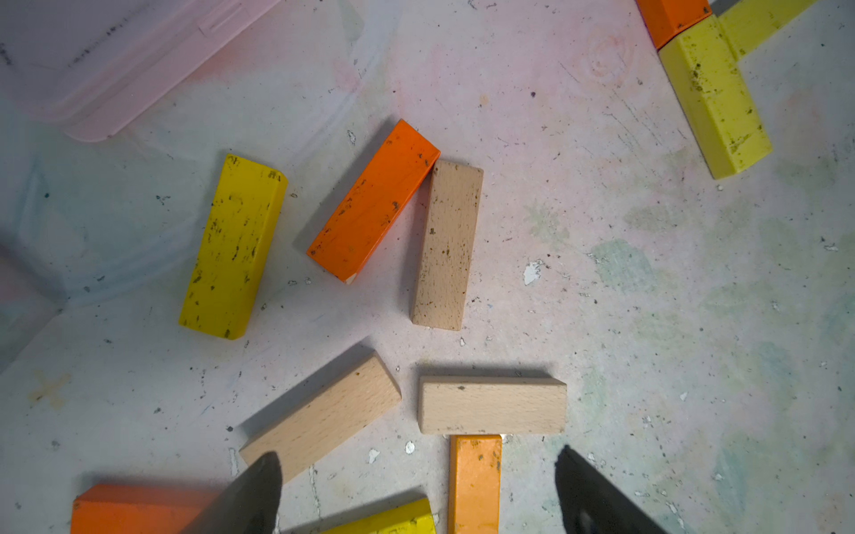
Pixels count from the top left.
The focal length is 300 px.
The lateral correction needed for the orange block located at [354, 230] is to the left.
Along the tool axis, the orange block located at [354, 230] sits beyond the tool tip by 9.8 centimetres.
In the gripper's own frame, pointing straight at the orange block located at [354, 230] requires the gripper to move up.
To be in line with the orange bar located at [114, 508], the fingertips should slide 16.1 centimetres to the left.
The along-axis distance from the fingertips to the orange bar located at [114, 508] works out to 2.9 centimetres.
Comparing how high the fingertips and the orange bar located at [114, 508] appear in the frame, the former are higher.
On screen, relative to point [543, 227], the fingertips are lower.
